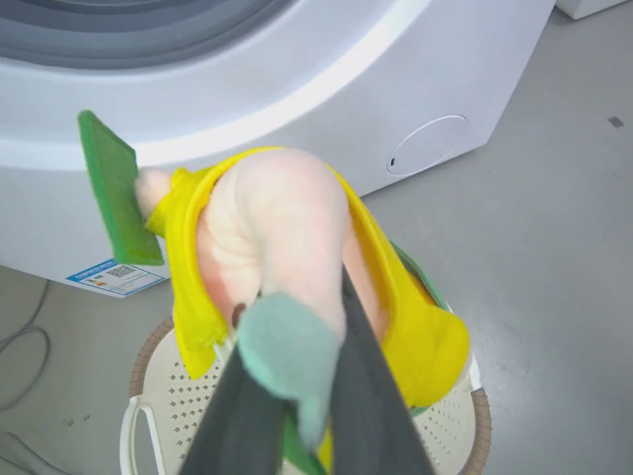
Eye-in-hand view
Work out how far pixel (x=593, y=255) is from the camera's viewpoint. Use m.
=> Close to 0.422 m.
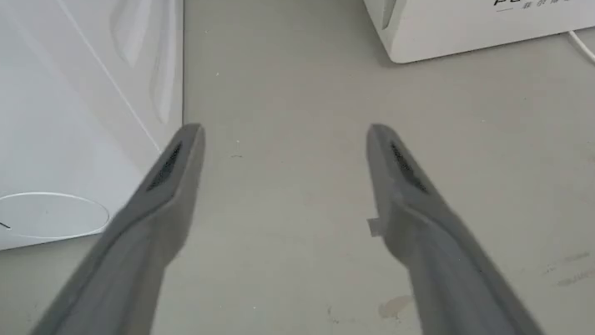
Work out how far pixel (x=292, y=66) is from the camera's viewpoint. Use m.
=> Close to 0.602 m.
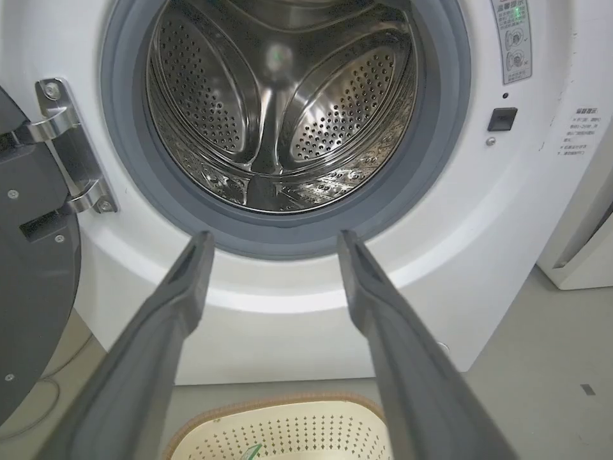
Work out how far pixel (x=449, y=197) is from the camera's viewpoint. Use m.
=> Close to 0.363 m.
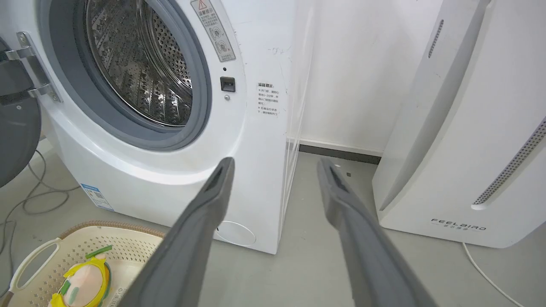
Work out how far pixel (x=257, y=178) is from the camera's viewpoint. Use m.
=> Close to 0.403 m.
